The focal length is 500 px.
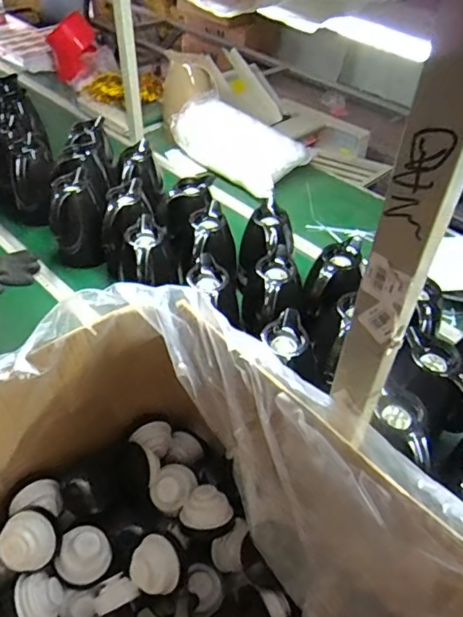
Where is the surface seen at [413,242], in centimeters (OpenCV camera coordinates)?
(13.0, -4.7, 35.6)

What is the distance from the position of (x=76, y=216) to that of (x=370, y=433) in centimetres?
89.9

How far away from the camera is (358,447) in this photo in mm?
489

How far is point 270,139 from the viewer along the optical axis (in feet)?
4.655

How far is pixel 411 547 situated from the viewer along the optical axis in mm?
454

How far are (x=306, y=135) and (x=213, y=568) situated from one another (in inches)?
79.21

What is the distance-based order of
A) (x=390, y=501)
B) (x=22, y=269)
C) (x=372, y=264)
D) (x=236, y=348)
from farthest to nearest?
(x=22, y=269), (x=236, y=348), (x=390, y=501), (x=372, y=264)

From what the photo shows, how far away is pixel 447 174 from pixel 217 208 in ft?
2.611

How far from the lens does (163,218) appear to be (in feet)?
4.161

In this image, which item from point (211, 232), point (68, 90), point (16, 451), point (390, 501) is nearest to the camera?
point (390, 501)

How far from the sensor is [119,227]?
106.8 centimetres

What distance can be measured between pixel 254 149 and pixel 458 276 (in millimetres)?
653

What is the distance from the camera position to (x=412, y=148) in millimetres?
319

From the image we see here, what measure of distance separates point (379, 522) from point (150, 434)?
402 millimetres

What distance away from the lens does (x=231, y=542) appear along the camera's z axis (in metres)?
0.672

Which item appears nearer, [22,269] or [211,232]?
[211,232]

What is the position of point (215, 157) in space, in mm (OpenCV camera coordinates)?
(-49, -455, 1509)

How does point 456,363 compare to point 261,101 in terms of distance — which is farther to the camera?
point 261,101

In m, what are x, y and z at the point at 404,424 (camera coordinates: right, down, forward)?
(0.261, 0.175, 0.759)

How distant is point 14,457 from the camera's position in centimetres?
63.7

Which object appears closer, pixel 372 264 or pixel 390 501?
pixel 372 264

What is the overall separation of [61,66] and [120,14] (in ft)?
2.470

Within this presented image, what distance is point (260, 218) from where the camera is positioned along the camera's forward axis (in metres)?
1.069
